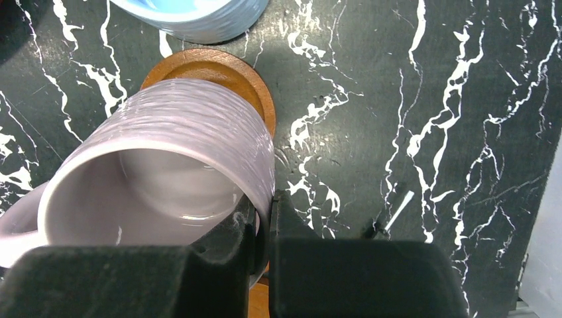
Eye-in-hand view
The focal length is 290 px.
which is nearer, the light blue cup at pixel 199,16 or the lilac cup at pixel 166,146 lilac cup
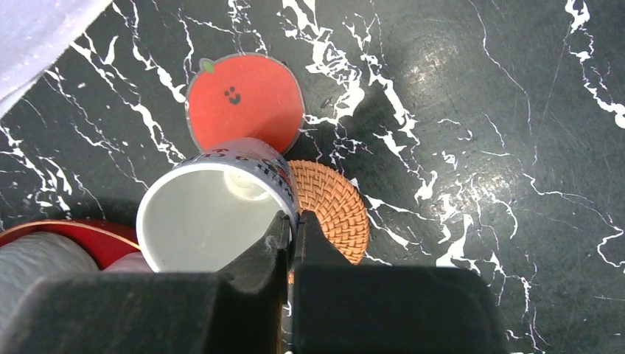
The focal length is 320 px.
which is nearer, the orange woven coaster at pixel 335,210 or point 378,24 point 378,24
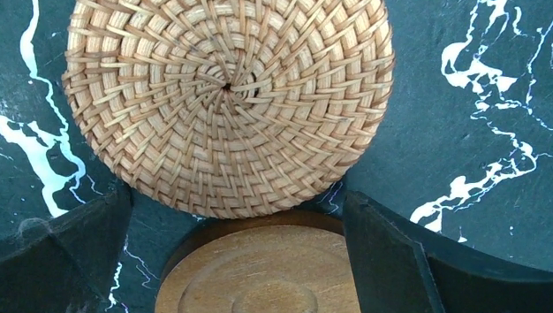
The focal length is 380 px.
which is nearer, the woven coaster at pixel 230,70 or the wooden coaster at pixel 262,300 woven coaster
